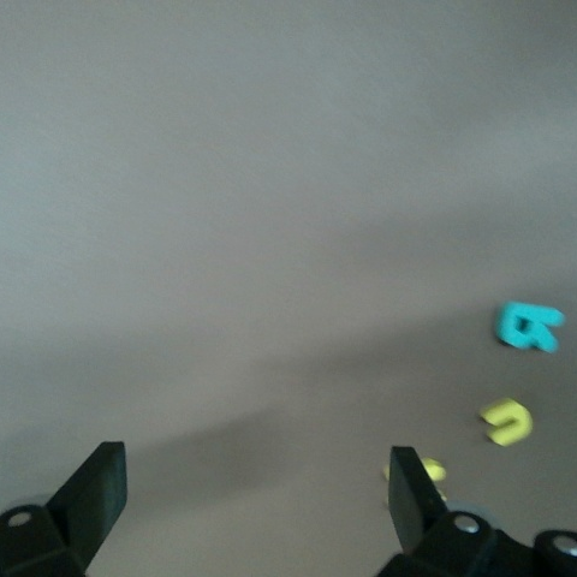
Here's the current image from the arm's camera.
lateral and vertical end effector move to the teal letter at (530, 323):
Right 15.3cm, up 3.5cm
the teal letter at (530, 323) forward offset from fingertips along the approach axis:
11.2cm
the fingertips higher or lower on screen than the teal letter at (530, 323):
Lower
